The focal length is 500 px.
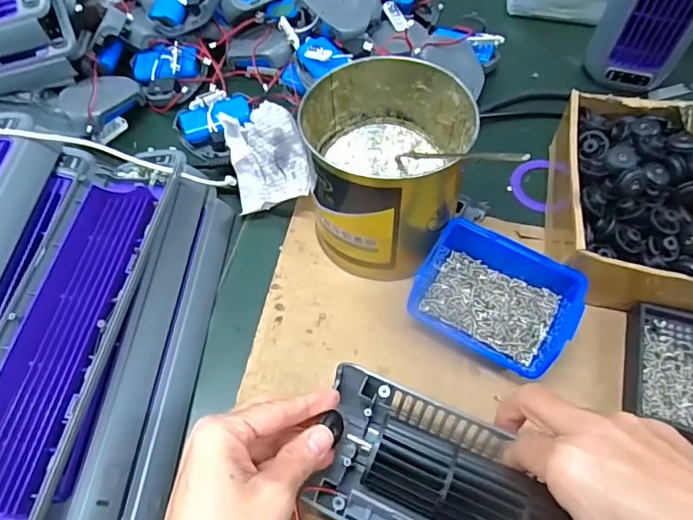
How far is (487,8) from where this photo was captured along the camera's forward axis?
595mm

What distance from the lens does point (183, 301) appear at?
0.38 meters

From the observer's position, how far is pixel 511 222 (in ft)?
1.44

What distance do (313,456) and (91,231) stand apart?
9.18 inches

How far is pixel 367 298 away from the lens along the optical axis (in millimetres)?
402

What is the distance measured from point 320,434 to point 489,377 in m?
0.15

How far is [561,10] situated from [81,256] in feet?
1.82

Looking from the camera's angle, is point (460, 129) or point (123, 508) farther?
point (460, 129)

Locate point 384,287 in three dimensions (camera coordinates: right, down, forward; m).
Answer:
(0.031, 0.023, 0.406)

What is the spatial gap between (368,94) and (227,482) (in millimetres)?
297

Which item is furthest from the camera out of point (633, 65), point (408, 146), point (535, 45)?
point (535, 45)

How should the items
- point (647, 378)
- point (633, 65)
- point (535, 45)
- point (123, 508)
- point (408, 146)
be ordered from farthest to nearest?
1. point (535, 45)
2. point (633, 65)
3. point (408, 146)
4. point (647, 378)
5. point (123, 508)

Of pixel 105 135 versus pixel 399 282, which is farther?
pixel 105 135

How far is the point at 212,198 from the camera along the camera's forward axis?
1.425 ft

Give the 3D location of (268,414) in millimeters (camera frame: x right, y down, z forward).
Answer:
(-43, 87, 279)

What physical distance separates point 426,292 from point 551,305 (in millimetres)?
93

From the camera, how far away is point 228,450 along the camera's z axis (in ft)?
0.84

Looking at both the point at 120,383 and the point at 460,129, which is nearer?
the point at 120,383

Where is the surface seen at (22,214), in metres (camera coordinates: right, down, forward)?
(-0.235, -0.033, 0.362)

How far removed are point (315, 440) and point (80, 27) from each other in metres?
0.48

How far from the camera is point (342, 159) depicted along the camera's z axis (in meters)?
0.41

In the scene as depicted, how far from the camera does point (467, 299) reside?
0.39m

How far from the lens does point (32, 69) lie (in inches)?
18.84
